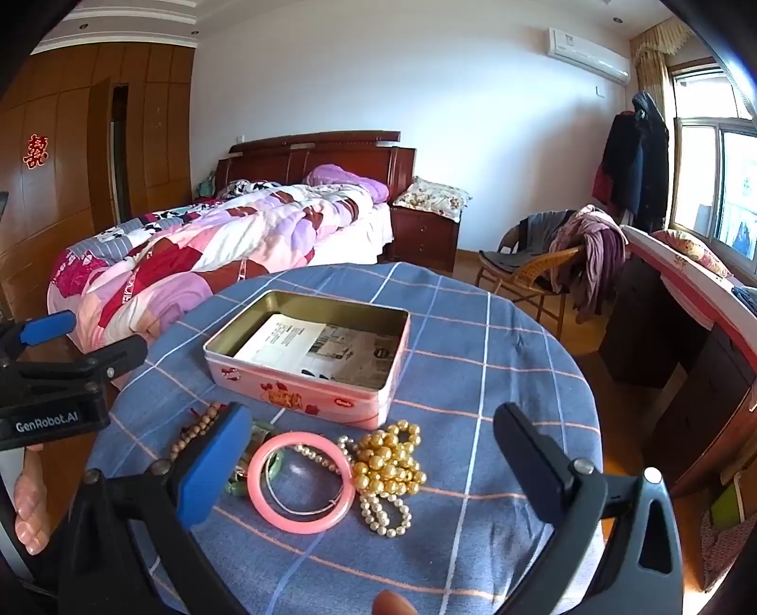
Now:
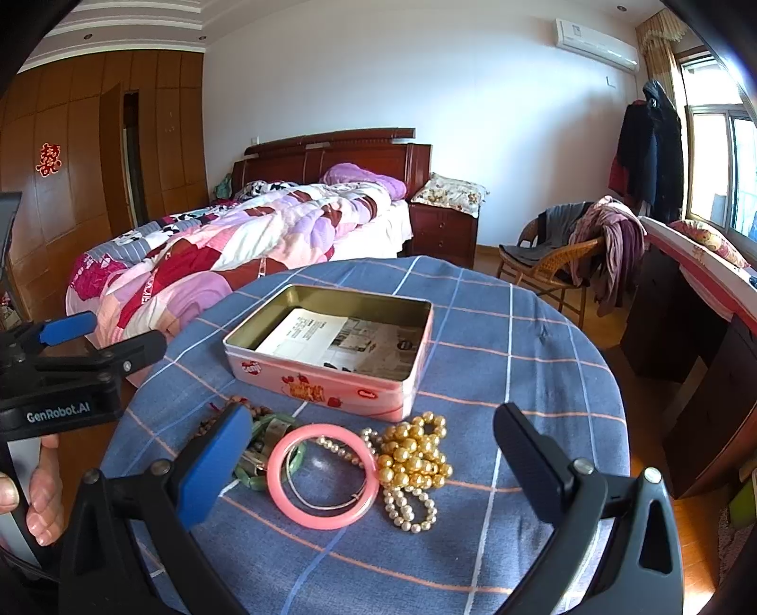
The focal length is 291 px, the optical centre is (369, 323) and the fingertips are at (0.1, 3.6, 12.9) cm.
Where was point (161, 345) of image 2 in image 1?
[142, 350]
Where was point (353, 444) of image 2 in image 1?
[330, 451]
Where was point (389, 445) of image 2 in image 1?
[365, 453]
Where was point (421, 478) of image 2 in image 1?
[396, 485]
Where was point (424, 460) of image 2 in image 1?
[399, 468]
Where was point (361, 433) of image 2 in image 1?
[338, 441]
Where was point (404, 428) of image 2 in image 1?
[379, 437]
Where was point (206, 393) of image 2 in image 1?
[187, 398]
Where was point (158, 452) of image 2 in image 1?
[141, 457]
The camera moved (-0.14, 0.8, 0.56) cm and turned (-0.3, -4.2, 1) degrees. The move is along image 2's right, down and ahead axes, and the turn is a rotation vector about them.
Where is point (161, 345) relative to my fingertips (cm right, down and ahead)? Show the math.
In image 1: (142, 350)
Lens distortion: too large to triangulate
Depth ≈ 13.4 cm
Right of the camera ≈ -11.9 cm
Down from the camera ≈ 1.3 cm
From the fingertips = (right, down, depth) − fingertips = (-11.9, 1.3, 13.4) − (0.1, 3.6, 12.9) = (-12.0, -2.3, 0.5) cm
Is that point where the fingertips would close? no
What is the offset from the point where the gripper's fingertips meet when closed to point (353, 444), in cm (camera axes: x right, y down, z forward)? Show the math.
In image 1: (330, 451)
Lens distortion: small
With the camera's turn undone = (330, 451) rotated by (0.3, 4.2, -1) degrees = (354, 449)
Parallax in y = 449 − 444 = 5 px, too small to triangulate
Depth ≈ 19.4 cm
Right of the camera ≈ -1.1 cm
Down from the camera ≈ 8.6 cm
From the fingertips = (right, down, depth) − fingertips = (-1.1, 8.6, 19.4) − (0.1, 3.6, 12.9) = (-1.2, 5.0, 6.5) cm
Is that point where the fingertips would close? no
